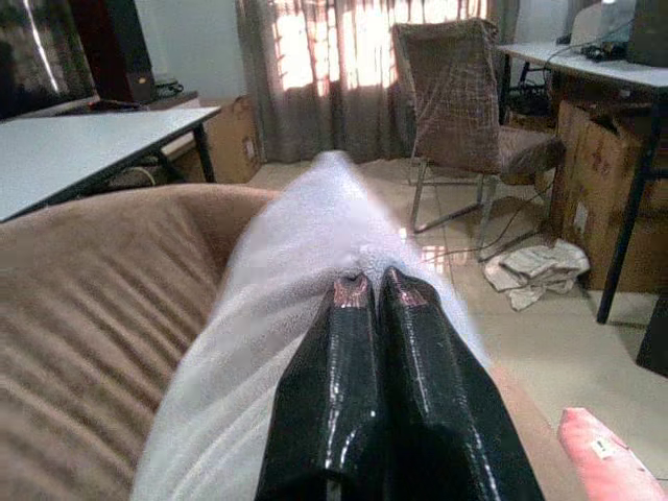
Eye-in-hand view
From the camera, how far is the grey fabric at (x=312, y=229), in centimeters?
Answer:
about 14.5 cm
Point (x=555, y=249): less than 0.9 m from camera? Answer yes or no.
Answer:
no
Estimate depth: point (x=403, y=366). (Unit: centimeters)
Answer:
about 6.6 cm
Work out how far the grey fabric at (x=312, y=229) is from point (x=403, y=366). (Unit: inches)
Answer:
about 3.4 in
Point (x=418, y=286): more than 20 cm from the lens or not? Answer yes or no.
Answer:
no
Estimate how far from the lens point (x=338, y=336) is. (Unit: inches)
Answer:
about 2.7 in
